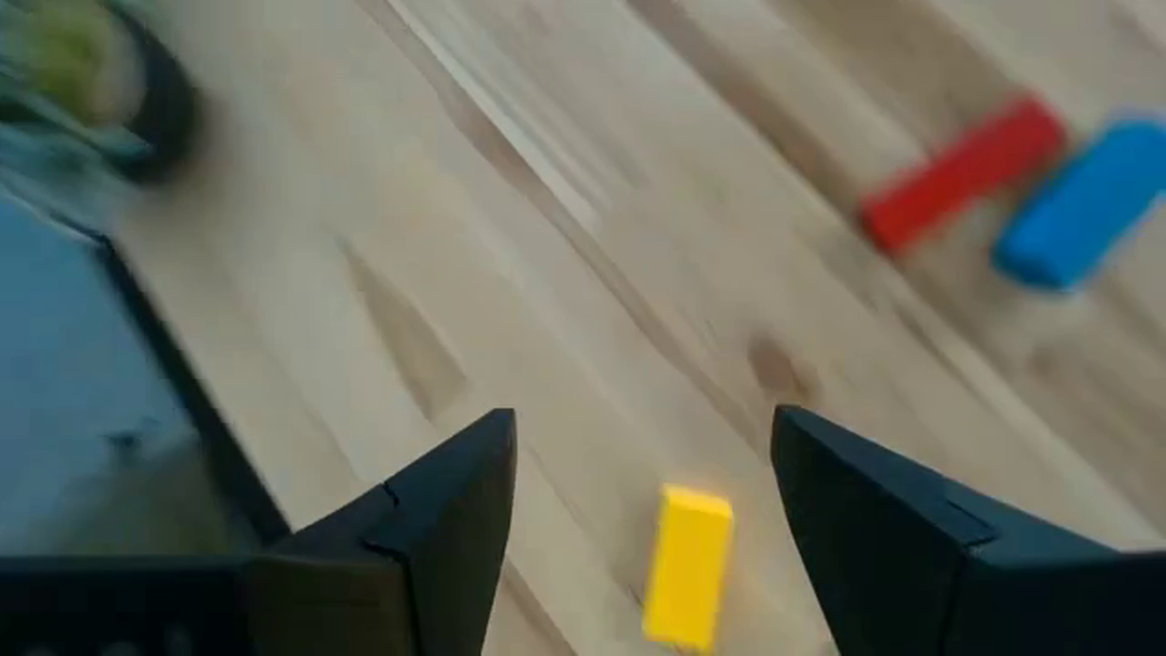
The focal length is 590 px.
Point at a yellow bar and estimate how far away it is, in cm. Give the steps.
Position in the image: (695, 538)
Opposite edges: (654, 562), (722, 573)
Size in pixels = sqrt((722 - 654)^2 + (573 - 562)^2) = 69 px
Actual size ≈ 2.9 cm
Distance = focal length * actual size / size in pixels = 590 * 2.9 / 69 = 24.8 cm
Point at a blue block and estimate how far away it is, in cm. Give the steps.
Position in the image: (1053, 245)
Opposite edges: (1059, 176), (1121, 234)
Size in pixels = sqrt((1121 - 1059)^2 + (234 - 176)^2) = 85 px
Actual size ≈ 2.9 cm
Distance = focal length * actual size / size in pixels = 590 * 2.9 / 85 = 20.1 cm
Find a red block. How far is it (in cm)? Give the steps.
Position in the image: (1017, 143)
Opposite edges: (947, 150), (976, 197)
Size in pixels = sqrt((976 - 947)^2 + (197 - 150)^2) = 55 px
Actual size ≈ 2.2 cm
Distance = focal length * actual size / size in pixels = 590 * 2.2 / 55 = 23.6 cm
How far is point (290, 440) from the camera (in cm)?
32.8
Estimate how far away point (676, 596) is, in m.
0.25
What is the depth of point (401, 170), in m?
0.32
